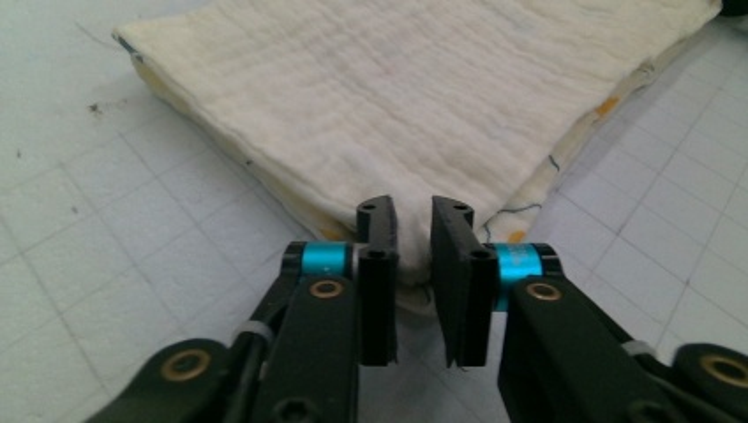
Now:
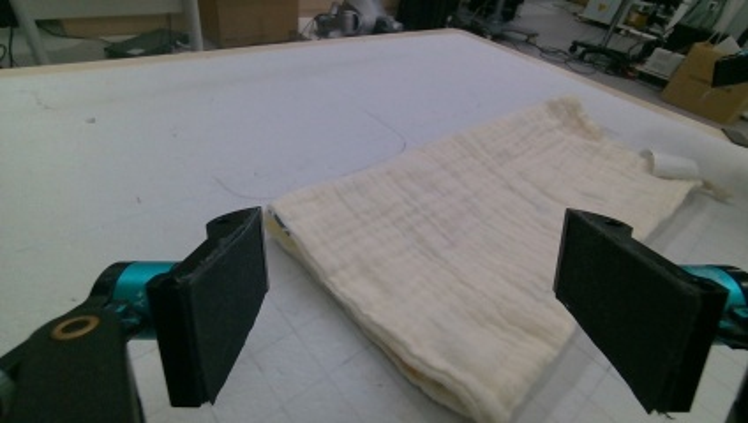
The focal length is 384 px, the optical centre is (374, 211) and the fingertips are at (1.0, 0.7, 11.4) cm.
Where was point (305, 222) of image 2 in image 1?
[166, 42]
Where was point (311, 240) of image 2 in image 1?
[174, 61]
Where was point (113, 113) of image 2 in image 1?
out of view
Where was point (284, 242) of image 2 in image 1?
[140, 72]
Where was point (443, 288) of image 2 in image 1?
[366, 126]
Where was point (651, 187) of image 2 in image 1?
[679, 0]
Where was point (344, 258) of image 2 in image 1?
[229, 85]
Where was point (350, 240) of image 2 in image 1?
[238, 65]
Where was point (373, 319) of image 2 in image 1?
[268, 154]
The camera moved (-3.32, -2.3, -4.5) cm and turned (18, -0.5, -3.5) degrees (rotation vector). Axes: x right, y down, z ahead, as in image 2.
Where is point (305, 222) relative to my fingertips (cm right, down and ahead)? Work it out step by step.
In image 1: (166, 42)
Lens distortion: small
With the camera's turn undone = (166, 42) rotated by (-18, 0.5, 3.5) degrees = (194, 162)
Disparity in x = 194 - 305 = -111 px
Pixels from centre = 194 - 374 = -180 px
Depth = (focal length * move right - pixels from centre * move ahead) / disparity = (384 * (-3.32) - (-180) * (-4.5)) / (-111) = (-1274.88 - 810) / (-111) = -2084.88 / (-111) = 18.8 cm
Right of the camera = (x - centre x) * depth / focal length = (305 - 374) * 18.8 / 384 = -3.4 cm
Down from the camera = (y - centre y) * depth / focal length = (222 - 211) * 18.8 / 384 = 0.5 cm
Offset = (right, down, depth) - fingertips = (-3.4, 0.5, 18.8) - (1.0, 0.7, 11.4) = (-4.4, -0.2, 7.4) cm
Between the fingers? no
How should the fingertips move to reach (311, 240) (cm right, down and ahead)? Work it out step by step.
In image 1: (174, 61)
Lens distortion: small
With the camera's turn undone = (174, 61) rotated by (-18, 0.5, 3.5) degrees = (198, 178)
Disparity in x = 198 - 311 = -113 px
Pixels from centre = 198 - 374 = -176 px
Depth = (focal length * move right - pixels from centre * move ahead) / disparity = (384 * (-3.32) - (-176) * (-4.5)) / (-113) = (-1274.88 - 792) / (-113) = -2066.88 / (-113) = 18.3 cm
Right of the camera = (x - centre x) * depth / focal length = (311 - 374) * 18.3 / 384 = -3.0 cm
Down from the camera = (y - centre y) * depth / focal length = (240 - 211) * 18.3 / 384 = 1.4 cm
Offset = (right, down, depth) - fingertips = (-3.0, 1.4, 18.3) - (1.0, 0.7, 11.4) = (-4.0, 0.7, 6.9) cm
Between the fingers? no
